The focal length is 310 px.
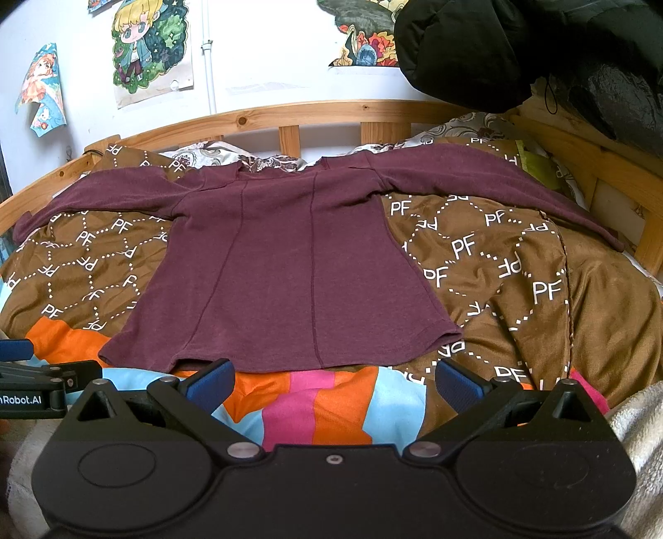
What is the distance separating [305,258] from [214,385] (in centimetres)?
31.7

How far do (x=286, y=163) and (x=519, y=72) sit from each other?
1.538 feet

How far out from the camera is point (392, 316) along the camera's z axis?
0.326 m

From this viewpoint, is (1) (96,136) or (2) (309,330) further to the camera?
(1) (96,136)

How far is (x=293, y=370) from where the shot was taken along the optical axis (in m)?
0.304

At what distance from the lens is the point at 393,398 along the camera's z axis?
25.8 cm

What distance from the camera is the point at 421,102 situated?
0.529 meters

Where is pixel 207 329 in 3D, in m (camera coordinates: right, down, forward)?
(-0.155, 0.056, 0.349)

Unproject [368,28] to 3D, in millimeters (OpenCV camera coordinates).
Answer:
(67, -534, 483)

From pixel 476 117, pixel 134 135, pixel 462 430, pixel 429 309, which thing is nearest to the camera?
pixel 462 430

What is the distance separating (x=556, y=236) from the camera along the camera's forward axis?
0.987ft

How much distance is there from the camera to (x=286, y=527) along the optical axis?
0.036m

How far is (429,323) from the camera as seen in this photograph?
0.308 meters

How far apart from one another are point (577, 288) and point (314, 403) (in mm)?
291

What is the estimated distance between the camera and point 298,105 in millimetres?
550

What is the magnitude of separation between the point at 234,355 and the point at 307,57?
60.4cm

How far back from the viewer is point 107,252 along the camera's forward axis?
1.353 feet

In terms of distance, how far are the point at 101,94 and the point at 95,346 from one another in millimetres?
705

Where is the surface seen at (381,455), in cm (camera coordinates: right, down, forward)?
(0.9, 3.4, 5.4)

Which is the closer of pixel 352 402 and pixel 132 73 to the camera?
pixel 352 402

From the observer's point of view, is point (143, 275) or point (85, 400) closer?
point (85, 400)

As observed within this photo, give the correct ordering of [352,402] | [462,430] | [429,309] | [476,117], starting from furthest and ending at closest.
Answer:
[476,117], [429,309], [352,402], [462,430]

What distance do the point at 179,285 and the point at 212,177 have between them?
26.0 cm
